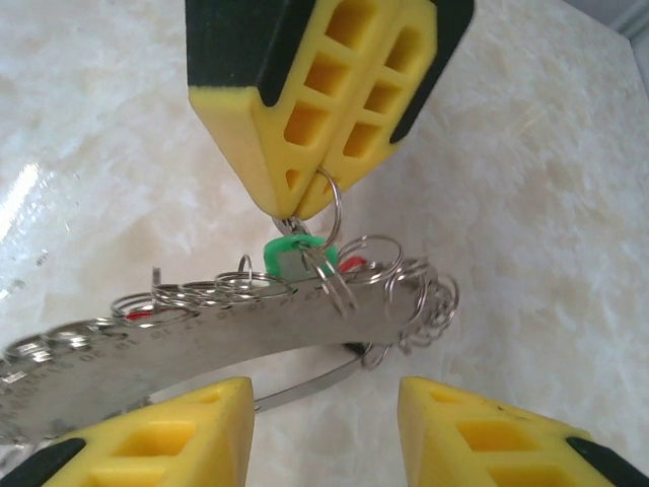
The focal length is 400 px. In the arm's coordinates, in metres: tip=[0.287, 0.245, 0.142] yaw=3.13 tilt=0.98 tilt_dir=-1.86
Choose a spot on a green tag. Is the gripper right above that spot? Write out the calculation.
Green tag: pixel (282, 256)
Going straight down, the gripper lands at: (228, 427)
Gap right in the picture ≈ -0.010 m (measured in the arm's xy plane; from this camera angle, the point appears right of the landing spot)
Gap up in the picture ≈ 0.040 m
Picture right, in the arm's axes = (cos(yaw), sin(yaw)) = (cos(3.13), sin(3.13)) = (-1.000, 0.012)
Picture up, in the arm's axes = (-sin(yaw), cos(yaw)) = (-0.012, -1.000)
Move = gap right × picture right + gap up × picture up = -0.010 × (-1.000, 0.012) + 0.040 × (-0.012, -1.000) = (0.010, -0.040) m
Target = tip + move = (0.287, 0.245) + (0.010, -0.040) = (0.297, 0.205) m
Distance to move = √(0.010² + (-0.040)²) = 0.041 m
Lined up (within 0.02 m)? 0.041 ≥ 0.02, so no
